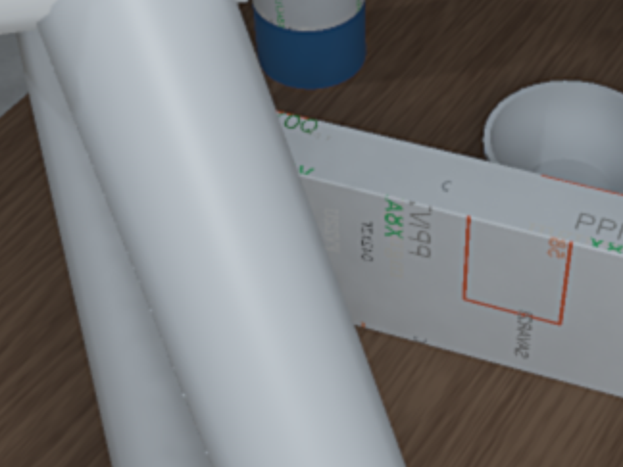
**What's the z-distance of the box at (x=485, y=254) from the camera (cm)?**
62.1 cm

**camera to the bowl at (x=577, y=137) distance pls
I need it in cm.**
75.3 cm

**I'd like the distance from the camera to point (x=583, y=366). I need it in cm.**
64.9 cm

**Which is farther out, point (x=418, y=229) or point (x=127, y=154)?**
point (x=418, y=229)

**Camera-to-point (x=520, y=173) range (cm)?**
62.5 cm

**Estimate depth: point (x=362, y=60). I need it in cm.**
81.5 cm

**Any idea how far the bowl at (x=577, y=137) is from the box at (x=485, y=254) (cm)?**
15.7 cm

